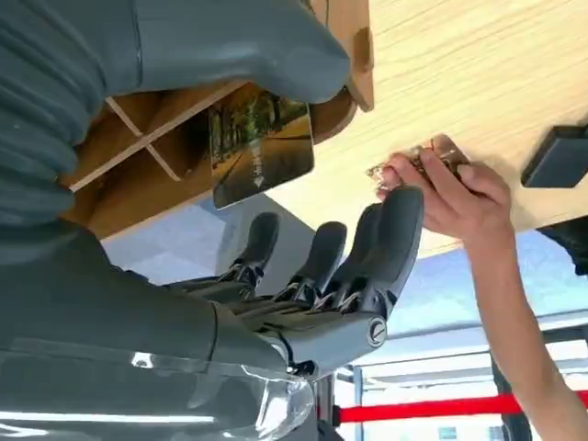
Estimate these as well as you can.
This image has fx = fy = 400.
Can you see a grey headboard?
nope
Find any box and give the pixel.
154,128
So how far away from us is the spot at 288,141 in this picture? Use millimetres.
153
